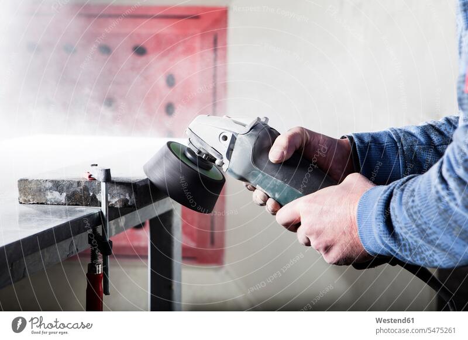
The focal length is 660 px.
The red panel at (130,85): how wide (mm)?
784mm
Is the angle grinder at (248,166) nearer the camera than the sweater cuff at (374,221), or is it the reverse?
the sweater cuff
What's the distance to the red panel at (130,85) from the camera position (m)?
1.783m
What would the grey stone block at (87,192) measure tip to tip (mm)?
226mm
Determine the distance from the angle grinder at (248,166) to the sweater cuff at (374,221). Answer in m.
0.221m
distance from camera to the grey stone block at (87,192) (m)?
1.045m
